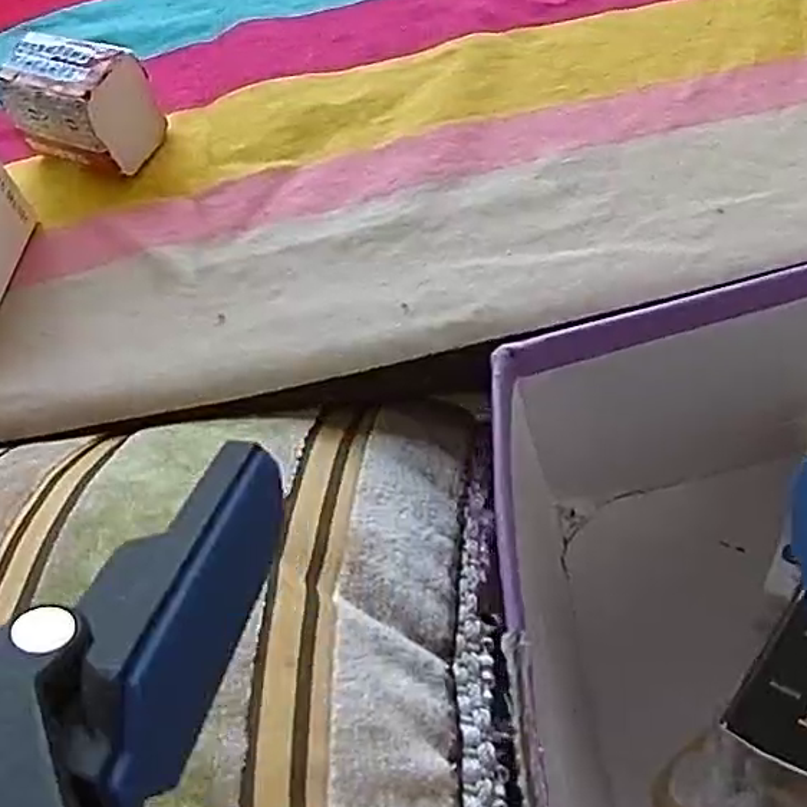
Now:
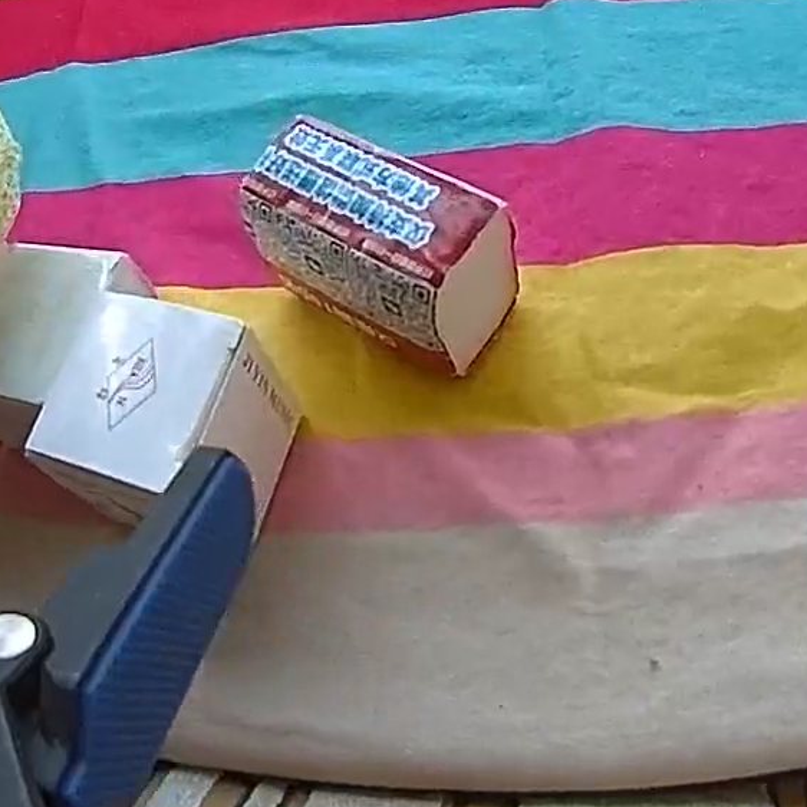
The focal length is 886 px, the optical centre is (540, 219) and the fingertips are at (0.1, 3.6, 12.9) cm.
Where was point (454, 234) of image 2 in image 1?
[100, 70]
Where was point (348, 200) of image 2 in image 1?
[46, 67]
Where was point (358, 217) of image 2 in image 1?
[49, 74]
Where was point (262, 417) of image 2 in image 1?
[0, 204]
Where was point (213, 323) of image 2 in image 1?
out of view
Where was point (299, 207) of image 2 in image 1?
[20, 78]
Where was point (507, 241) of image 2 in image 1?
[140, 76]
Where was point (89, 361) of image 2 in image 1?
out of view
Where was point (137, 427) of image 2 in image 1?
out of view
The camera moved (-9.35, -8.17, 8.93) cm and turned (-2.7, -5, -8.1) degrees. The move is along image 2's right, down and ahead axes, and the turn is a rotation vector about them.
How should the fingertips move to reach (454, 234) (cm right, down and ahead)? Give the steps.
Match in image 1: (100, 70)
Lens distortion: too large to triangulate
Depth by eye ≈ 17.6 cm
Right of the camera = (x − centre x) × depth / focal length = (454 − 540) × 17.6 / 886 = -1.7 cm
Down from the camera = (y − centre y) × depth / focal length = (234 − 219) × 17.6 / 886 = 0.3 cm
From the fingertips = (right, down, depth) − fingertips = (-1.7, 0.3, 17.6) − (0.1, 3.6, 12.9) = (-1.8, -3.3, 4.7) cm
Is that point where the fingertips would close? no
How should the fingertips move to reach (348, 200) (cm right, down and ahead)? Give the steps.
Match in image 1: (46, 67)
Lens distortion: too large to triangulate
Depth by eye ≈ 18.3 cm
Right of the camera = (x − centre x) × depth / focal length = (348 − 540) × 18.3 / 886 = -4.0 cm
Down from the camera = (y − centre y) × depth / focal length = (200 − 219) × 18.3 / 886 = -0.4 cm
From the fingertips = (right, down, depth) − fingertips = (-4.0, -0.4, 18.3) − (0.1, 3.6, 12.9) = (-4.1, -4.0, 5.4) cm
Is that point where the fingertips would close? no
